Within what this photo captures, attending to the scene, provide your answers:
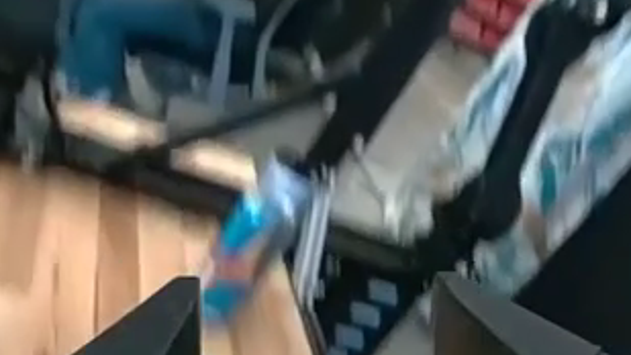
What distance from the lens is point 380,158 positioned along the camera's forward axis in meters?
3.832

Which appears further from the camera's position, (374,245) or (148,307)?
(374,245)

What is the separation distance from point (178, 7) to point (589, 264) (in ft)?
5.276

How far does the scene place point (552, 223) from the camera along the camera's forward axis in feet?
8.037

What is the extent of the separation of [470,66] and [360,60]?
570.7 cm

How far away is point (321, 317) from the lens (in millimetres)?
916

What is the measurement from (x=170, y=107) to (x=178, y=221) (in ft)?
4.995

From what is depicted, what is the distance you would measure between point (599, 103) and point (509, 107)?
62.52 inches

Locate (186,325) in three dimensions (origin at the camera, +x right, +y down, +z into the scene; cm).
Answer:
(-1.7, 1.9, 8.5)

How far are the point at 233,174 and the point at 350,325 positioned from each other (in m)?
0.269

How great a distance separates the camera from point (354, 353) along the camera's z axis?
961 mm

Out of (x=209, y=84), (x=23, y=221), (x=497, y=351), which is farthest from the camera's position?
(x=209, y=84)

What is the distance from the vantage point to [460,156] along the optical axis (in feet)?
9.581

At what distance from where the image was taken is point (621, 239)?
88.81 inches

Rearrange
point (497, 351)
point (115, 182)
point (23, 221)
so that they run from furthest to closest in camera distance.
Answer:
point (115, 182), point (23, 221), point (497, 351)

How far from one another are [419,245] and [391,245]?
0.041 meters

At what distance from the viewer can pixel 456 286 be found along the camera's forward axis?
0.099 m

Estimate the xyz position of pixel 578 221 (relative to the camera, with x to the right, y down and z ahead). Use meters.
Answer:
(0.904, 0.154, 2.374)

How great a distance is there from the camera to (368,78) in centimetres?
73.8

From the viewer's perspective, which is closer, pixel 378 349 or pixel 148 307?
pixel 148 307

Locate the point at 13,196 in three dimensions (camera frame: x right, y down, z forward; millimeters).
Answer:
(-300, 19, 630)

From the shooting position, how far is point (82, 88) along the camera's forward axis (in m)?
2.024

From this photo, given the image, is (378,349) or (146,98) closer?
(378,349)
